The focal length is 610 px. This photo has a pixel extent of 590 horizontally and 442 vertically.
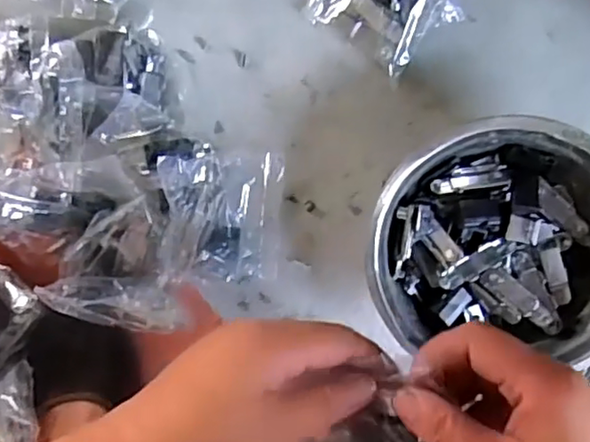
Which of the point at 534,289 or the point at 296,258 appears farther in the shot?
the point at 296,258

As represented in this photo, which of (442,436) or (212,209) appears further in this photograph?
(212,209)

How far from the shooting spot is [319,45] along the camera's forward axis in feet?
1.489

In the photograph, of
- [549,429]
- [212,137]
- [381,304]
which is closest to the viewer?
[549,429]

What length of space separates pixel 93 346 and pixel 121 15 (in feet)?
0.796

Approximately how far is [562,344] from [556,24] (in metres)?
0.230

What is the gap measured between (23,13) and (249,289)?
268 millimetres

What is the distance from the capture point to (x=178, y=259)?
1.523 feet

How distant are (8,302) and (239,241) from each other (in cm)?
17.2

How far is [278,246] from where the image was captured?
47.4cm

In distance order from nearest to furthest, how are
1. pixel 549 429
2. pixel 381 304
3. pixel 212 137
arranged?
1. pixel 549 429
2. pixel 381 304
3. pixel 212 137

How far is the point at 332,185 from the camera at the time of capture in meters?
0.466

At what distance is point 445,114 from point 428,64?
3.9 centimetres

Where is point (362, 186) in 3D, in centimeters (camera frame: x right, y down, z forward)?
(5.1, -2.6, 46.5)

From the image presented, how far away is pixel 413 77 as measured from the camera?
17.69 inches

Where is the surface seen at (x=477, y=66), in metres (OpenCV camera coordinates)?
(0.136, -0.115, 0.445)

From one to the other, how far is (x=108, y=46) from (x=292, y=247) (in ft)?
0.656

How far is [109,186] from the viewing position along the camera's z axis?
43.4 centimetres

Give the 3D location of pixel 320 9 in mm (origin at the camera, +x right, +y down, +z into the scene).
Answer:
(19, -155, 444)

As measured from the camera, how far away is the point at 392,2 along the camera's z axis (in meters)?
0.424

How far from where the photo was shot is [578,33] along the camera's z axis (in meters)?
0.430

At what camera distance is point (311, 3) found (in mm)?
446
